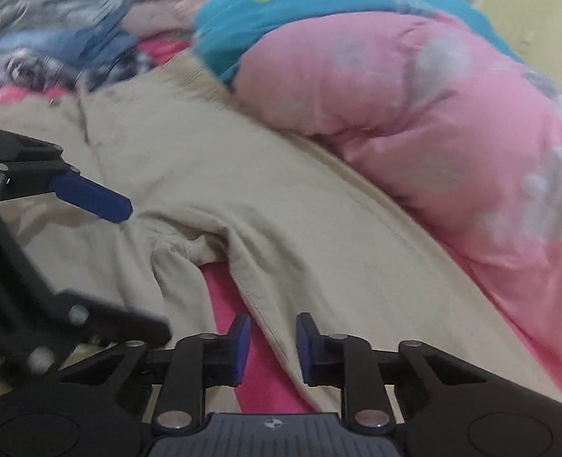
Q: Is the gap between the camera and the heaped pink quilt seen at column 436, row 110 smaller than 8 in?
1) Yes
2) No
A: 2) No
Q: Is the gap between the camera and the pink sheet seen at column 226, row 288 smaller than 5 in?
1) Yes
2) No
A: 2) No
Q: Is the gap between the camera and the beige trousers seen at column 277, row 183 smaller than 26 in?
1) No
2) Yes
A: 2) Yes
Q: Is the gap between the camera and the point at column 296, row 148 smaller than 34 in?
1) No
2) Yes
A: 2) Yes
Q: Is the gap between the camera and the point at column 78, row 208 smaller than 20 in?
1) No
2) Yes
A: 2) Yes
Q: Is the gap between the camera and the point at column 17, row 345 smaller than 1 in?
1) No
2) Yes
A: 1) No
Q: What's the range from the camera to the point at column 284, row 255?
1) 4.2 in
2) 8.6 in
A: 2) 8.6 in
